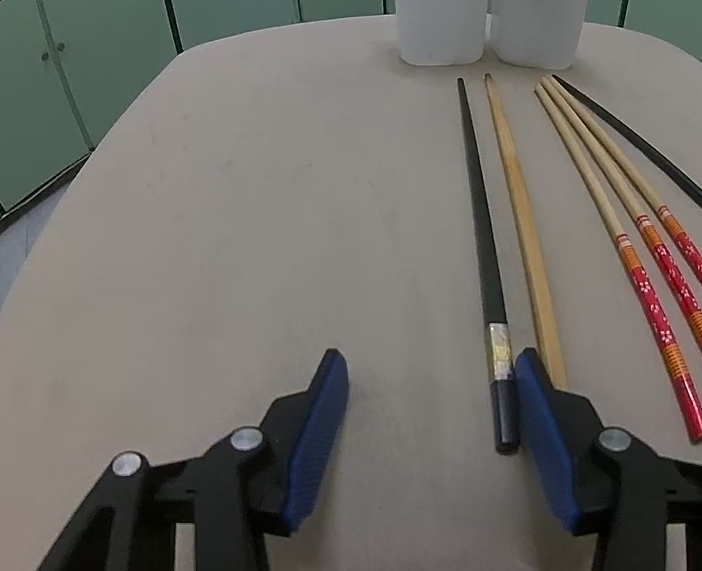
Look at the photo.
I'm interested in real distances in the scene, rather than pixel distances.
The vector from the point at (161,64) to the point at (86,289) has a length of 1442 mm.
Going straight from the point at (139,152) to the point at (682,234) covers 318 mm.
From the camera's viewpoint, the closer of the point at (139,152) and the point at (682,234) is the point at (682,234).
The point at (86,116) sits 1183 mm from the camera.
